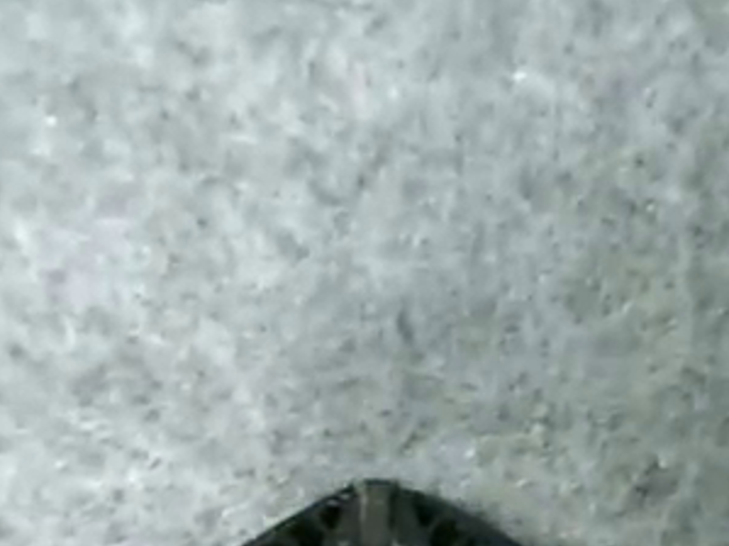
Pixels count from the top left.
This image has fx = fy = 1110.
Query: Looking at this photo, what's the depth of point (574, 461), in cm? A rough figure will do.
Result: Its depth is about 11 centimetres.
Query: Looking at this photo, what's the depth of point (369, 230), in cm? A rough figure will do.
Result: 11 centimetres, roughly.
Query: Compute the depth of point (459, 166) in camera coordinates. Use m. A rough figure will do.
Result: Roughly 0.10 metres from the viewpoint.
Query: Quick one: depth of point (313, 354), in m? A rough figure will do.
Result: It's roughly 0.11 metres from the lens.
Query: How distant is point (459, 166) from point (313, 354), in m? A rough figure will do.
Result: approx 0.02 metres
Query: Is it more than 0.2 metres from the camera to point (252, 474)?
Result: No.
